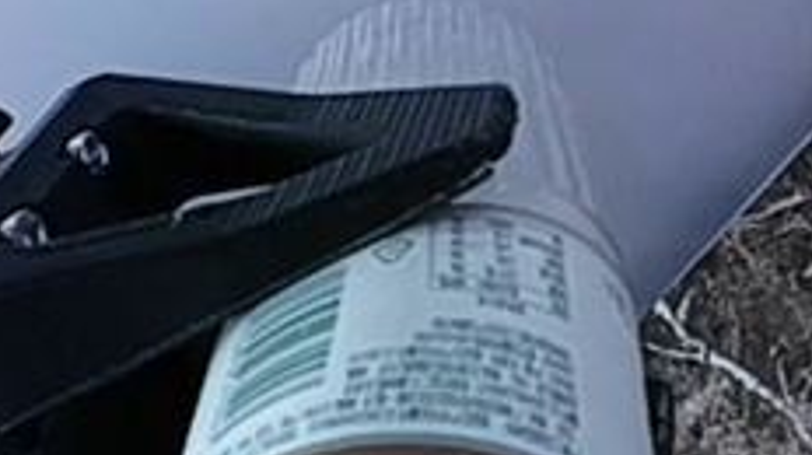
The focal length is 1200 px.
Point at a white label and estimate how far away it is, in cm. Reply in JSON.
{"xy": [474, 330], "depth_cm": 12.0}
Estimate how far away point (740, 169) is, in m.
0.627
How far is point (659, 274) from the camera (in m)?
0.659
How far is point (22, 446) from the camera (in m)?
0.153
